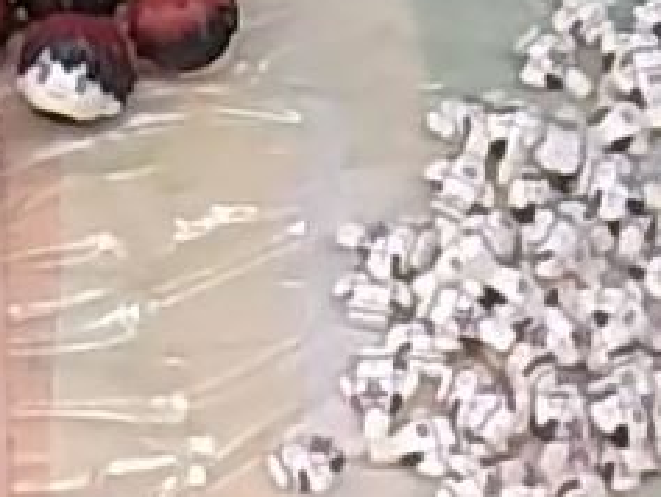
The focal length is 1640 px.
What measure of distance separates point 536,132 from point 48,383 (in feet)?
0.317

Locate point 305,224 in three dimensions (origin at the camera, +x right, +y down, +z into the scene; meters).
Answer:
(-0.005, -0.004, 0.295)

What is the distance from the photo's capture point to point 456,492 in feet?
0.883

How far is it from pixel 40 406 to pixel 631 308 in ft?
0.339

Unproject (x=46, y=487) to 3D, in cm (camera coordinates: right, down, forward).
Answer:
(-4.7, 4.0, 27.4)

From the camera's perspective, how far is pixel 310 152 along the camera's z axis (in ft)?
0.987

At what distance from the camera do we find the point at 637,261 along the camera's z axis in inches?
11.44

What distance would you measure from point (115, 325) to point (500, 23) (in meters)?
0.095

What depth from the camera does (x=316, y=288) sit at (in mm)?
290

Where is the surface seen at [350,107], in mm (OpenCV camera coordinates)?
(4, -26, 305)

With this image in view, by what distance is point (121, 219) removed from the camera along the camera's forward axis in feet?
0.964

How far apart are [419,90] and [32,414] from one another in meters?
0.093

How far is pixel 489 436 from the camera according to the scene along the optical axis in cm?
27.1

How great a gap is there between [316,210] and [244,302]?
0.072ft

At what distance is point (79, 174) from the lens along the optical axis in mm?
299

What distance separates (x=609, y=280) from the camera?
28.9cm

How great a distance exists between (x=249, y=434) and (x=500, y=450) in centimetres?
4.2

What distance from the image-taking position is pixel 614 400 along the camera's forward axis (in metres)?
0.270
